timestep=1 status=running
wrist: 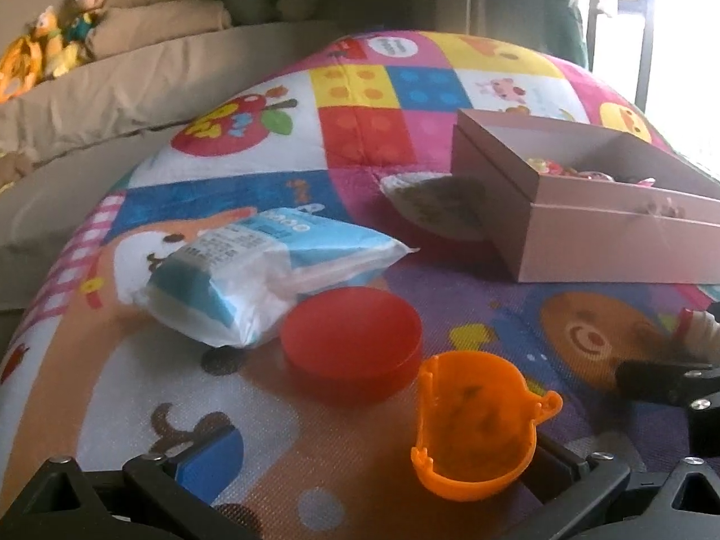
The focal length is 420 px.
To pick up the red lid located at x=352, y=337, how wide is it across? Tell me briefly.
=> Around 6.0 centimetres across.
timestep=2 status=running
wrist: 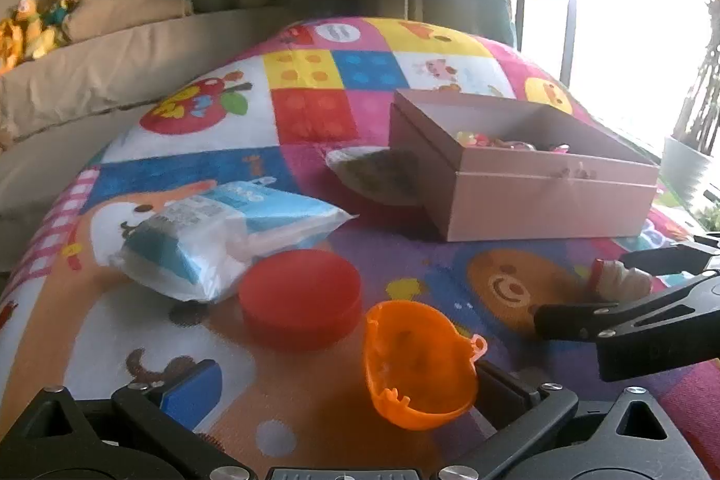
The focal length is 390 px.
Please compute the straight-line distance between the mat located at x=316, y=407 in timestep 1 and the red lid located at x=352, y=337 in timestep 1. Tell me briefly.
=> ~3.4 centimetres
